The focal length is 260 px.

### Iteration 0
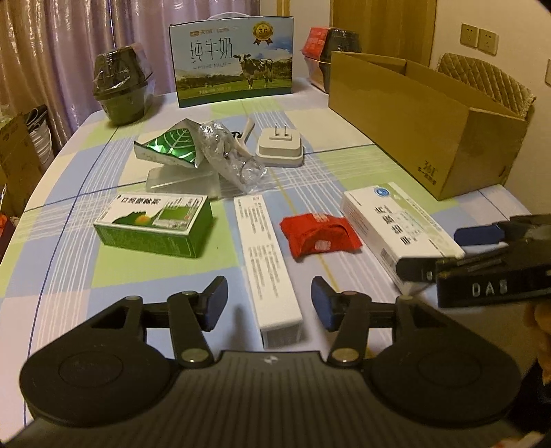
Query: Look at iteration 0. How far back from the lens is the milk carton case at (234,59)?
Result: 476mm

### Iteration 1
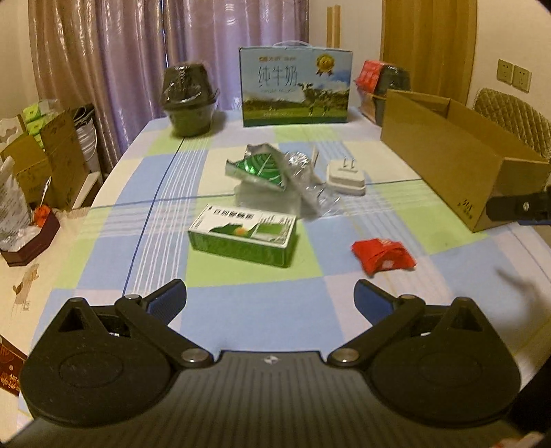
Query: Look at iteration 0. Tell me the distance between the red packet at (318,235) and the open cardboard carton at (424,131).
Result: 206mm
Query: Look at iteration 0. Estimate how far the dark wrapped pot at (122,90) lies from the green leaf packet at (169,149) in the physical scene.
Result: 290mm
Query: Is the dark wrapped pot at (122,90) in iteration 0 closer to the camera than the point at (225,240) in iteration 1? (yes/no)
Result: no
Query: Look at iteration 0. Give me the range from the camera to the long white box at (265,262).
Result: 172mm
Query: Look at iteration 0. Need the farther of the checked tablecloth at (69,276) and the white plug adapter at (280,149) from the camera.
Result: the white plug adapter
